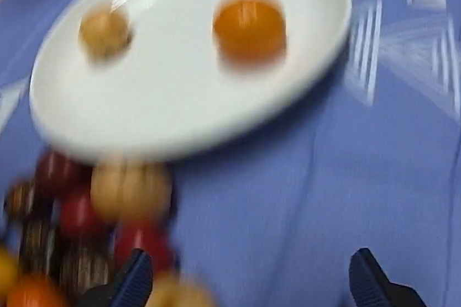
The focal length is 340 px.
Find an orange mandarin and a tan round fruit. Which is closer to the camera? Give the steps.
Orange mandarin: pixel (250, 27), depth ≈ 19.1 cm
Tan round fruit: pixel (105, 33), depth ≈ 23.1 cm
Compare the depths: 19.1 < 23.1
Closer: orange mandarin
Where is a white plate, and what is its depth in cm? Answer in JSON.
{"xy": [145, 126], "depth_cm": 21.4}
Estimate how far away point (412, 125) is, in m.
0.19
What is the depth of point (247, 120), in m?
0.17
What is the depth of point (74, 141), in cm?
18.9
